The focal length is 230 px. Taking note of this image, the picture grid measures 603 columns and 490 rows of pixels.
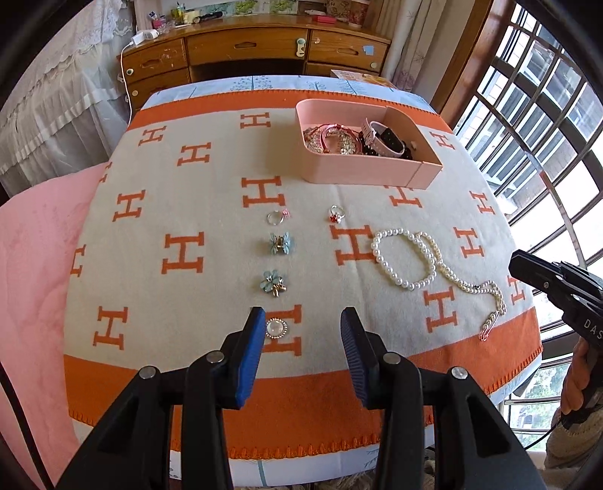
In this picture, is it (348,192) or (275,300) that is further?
(348,192)

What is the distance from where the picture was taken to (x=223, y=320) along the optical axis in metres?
0.189

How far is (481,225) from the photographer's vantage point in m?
0.268

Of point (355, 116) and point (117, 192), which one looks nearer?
point (117, 192)

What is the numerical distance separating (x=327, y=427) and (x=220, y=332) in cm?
12.5

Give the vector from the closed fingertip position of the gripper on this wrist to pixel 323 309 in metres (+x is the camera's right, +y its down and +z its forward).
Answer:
(0.021, 0.013, 0.071)

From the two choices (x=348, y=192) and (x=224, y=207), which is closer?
(x=224, y=207)

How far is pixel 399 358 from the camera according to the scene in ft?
0.245

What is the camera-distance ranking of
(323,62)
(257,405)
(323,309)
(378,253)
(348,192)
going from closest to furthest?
(257,405), (323,309), (378,253), (348,192), (323,62)

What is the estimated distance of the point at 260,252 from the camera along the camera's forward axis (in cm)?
21.8

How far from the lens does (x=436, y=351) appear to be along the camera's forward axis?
0.626 ft

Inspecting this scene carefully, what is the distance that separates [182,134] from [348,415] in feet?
1.341

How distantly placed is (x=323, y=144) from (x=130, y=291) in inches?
10.88

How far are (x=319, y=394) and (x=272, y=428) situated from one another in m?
0.051

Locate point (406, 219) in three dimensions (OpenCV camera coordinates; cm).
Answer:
(12.6, -4.3, 25.3)

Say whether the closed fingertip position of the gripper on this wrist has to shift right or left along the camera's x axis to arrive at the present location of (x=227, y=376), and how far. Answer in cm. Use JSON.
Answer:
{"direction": "left", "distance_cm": 2.6}

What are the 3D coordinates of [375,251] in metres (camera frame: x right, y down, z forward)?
(0.076, -0.005, 0.226)

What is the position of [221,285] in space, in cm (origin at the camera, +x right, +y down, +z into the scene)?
(-7.1, 2.6, 20.2)

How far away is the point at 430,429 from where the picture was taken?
0.497 feet

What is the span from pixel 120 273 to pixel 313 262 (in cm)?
20.6

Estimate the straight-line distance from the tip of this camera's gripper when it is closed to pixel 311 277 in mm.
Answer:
85

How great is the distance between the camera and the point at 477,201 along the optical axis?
0.945 ft

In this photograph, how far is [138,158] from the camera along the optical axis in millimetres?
261

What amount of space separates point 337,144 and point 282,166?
3.26 inches

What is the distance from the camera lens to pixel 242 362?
0.258ft

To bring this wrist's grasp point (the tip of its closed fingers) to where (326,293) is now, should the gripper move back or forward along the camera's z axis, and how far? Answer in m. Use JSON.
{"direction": "forward", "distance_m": 0.078}

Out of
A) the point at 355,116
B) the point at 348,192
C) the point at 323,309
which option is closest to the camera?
the point at 323,309
